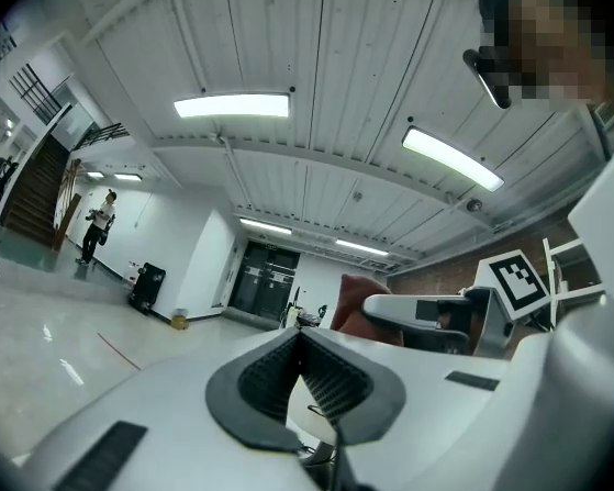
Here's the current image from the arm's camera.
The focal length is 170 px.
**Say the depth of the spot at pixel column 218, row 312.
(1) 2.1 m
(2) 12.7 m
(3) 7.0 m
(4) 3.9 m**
(4)

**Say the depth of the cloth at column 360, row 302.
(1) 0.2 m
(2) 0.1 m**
(1)

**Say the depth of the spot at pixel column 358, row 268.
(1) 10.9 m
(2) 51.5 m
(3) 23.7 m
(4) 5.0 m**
(4)

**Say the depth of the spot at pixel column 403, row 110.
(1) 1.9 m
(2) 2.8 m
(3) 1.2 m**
(3)

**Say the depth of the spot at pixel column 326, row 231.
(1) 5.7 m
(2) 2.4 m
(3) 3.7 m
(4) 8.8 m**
(3)

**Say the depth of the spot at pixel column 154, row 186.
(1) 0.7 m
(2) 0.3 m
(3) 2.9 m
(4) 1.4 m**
(3)

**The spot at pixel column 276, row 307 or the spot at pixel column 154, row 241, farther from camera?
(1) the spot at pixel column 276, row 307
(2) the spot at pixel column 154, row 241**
(1)

